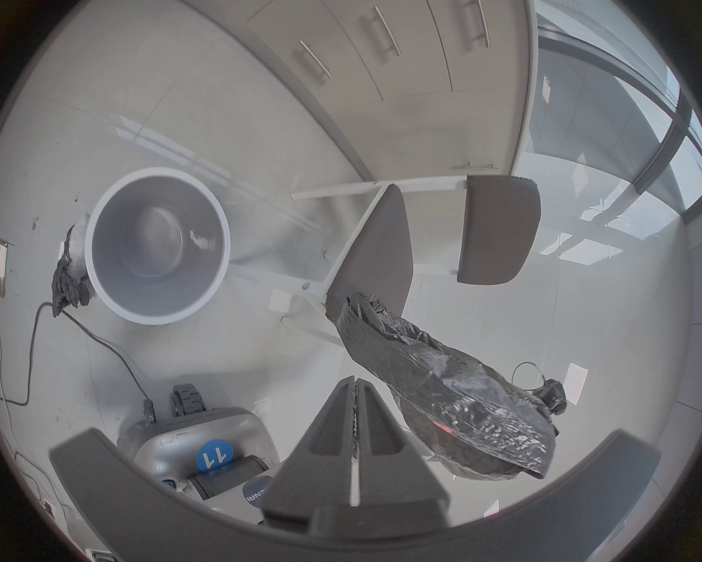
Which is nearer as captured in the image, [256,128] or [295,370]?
[256,128]

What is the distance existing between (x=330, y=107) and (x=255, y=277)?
0.655 m

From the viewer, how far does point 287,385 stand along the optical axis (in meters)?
0.835

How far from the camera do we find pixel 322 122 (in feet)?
2.230

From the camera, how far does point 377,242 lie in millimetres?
364

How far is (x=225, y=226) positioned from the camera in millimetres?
285

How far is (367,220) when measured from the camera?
0.371m

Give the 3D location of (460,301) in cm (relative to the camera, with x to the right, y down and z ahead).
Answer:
(60.8, 11.4, 97.2)

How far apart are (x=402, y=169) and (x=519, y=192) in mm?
626

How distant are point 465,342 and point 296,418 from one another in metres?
1.038

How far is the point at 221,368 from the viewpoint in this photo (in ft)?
1.785

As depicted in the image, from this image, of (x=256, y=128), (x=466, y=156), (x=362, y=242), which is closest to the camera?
(x=362, y=242)

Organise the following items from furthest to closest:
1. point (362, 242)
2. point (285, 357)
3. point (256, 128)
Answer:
point (285, 357) → point (256, 128) → point (362, 242)

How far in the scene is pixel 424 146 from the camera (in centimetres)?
63.7

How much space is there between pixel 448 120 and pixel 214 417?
1098mm

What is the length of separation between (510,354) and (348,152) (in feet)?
4.411

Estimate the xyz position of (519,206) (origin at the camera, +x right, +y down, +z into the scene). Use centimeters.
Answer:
(39.5, -17.6, 34.0)

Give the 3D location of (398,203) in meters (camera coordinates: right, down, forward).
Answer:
(0.115, -0.188, 0.437)

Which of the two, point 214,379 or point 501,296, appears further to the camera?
point 501,296

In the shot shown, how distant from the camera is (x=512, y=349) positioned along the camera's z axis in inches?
30.91

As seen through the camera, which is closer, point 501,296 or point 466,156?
point 466,156

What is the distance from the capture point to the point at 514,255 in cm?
44.7

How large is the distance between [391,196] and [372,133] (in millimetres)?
457
